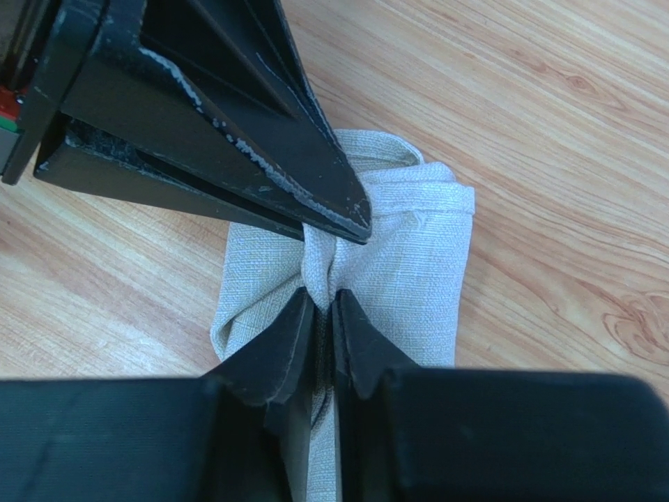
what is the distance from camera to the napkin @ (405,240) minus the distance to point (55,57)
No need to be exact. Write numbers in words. Three inches.
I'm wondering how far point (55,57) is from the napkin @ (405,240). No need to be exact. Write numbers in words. Four inches.
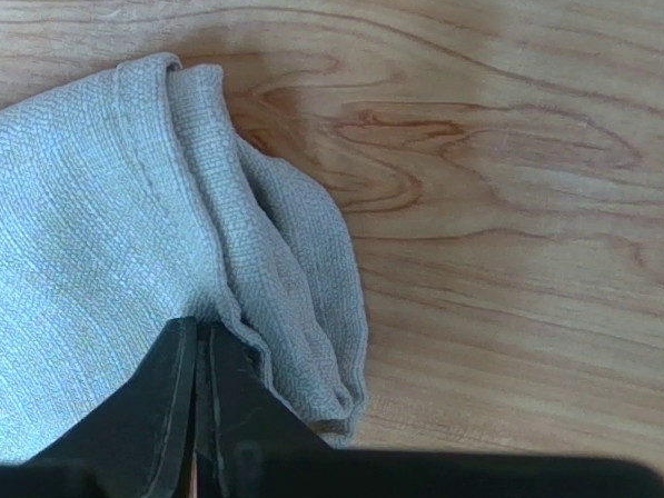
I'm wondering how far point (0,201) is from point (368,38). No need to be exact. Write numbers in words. Three inches.
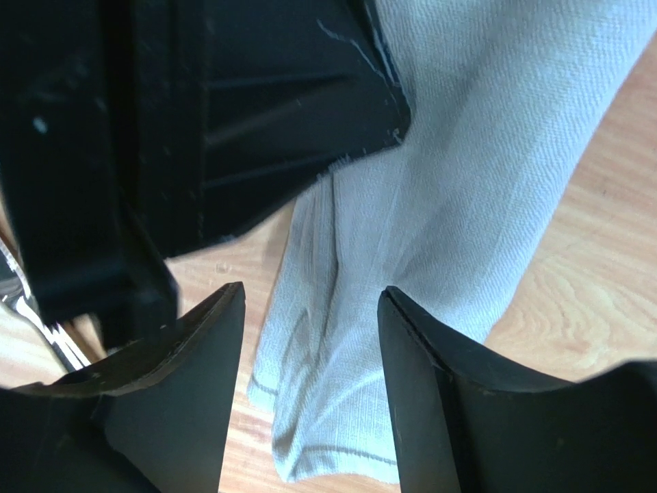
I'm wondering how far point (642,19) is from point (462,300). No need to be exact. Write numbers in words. Four inches.
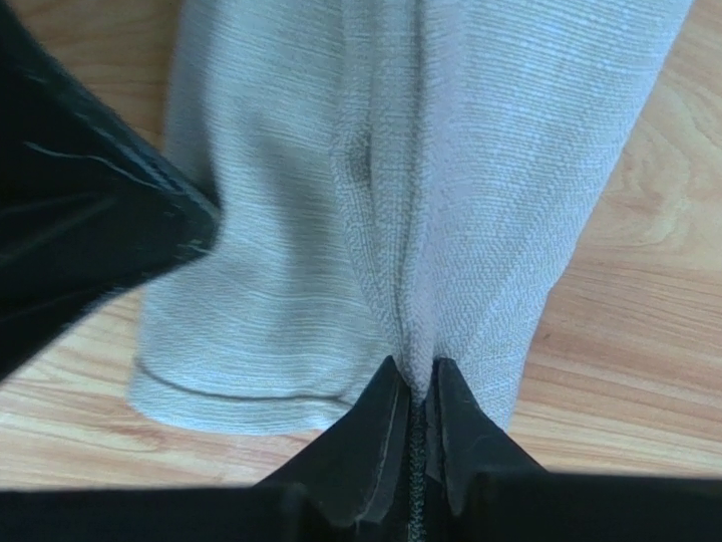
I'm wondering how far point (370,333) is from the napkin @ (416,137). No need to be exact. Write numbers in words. Two inches.
